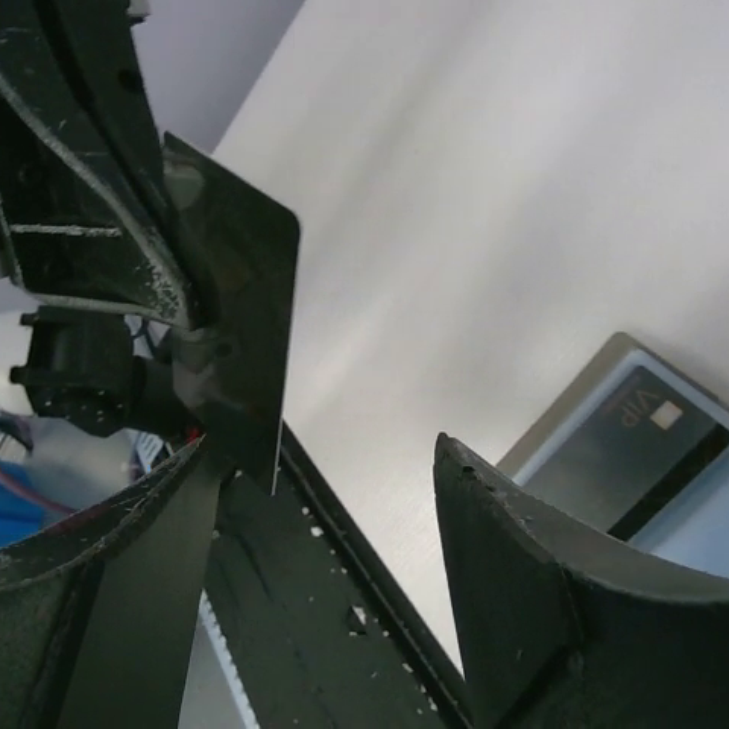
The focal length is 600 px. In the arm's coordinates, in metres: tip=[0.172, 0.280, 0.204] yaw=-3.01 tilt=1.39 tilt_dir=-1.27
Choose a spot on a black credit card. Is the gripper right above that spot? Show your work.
Black credit card: at (647, 441)
Spot straight below the gripper: (599, 545)
Offset right in the picture ≈ 0.034 m
Offset up in the picture ≈ 0.041 m
Picture right, in the arm's axes = (cos(yaw), sin(yaw)) = (cos(-3.01), sin(-3.01)) = (-0.991, -0.131)
Picture up, in the arm's axes = (-sin(yaw), cos(yaw)) = (0.131, -0.991)
Move = offset right · picture right + offset up · picture up = 0.034 · (-0.991, -0.131) + 0.041 · (0.131, -0.991) = (-0.028, -0.045) m
Target = tip + move = (0.172, 0.280) + (-0.028, -0.045) = (0.144, 0.235) m
Length of the move = √((-0.028)² + (-0.045)²) = 0.053 m
Lined up (within 0.02 m)? 0.053 ≥ 0.02, so no
